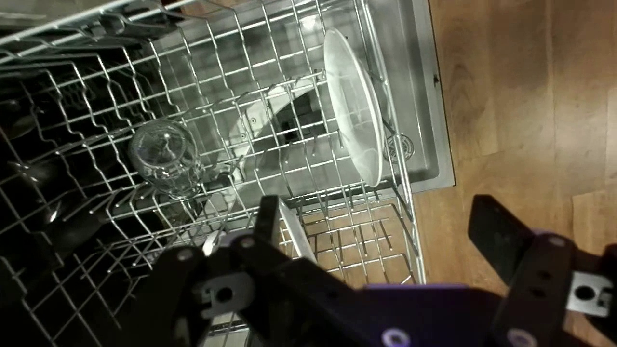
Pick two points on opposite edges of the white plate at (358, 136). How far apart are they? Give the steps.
Physical size ~ 18.5 cm
Edges: (336, 29), (375, 185)
Size in pixels = sqrt((375 - 336)**2 + (185 - 29)**2) = 161 px
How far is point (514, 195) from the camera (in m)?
1.18
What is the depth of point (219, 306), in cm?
11.4
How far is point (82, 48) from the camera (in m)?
0.43
